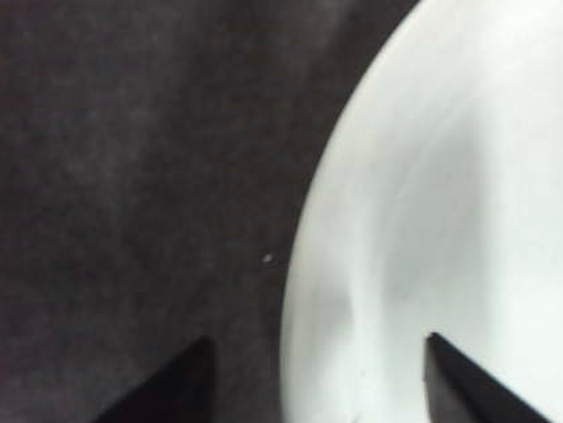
Point (189, 83) is how far from the camera? Measure in cm. Roughly is fine.
14 centimetres

Point (157, 26) is how far from the camera? Measure in cm. Roughly is fine.
13 centimetres

Point (149, 223) is how far from the camera? Measure in cm. Roughly is fine.
14 centimetres

Point (134, 215) is how far from the camera? Measure in cm. Roughly is fine.
13 centimetres

Point (370, 180) is how far from the camera? Measure in cm. Roughly is fine.
13 centimetres

Point (211, 149) is how far from the camera? Measure in cm. Roughly is fine.
14 centimetres

please estimate depth for point (494, 177)
Measure in cm. Roughly is fine.
14 centimetres

Work out how far point (157, 26) is from point (211, 149). Measure in cm. Roughly is fine.
3 centimetres

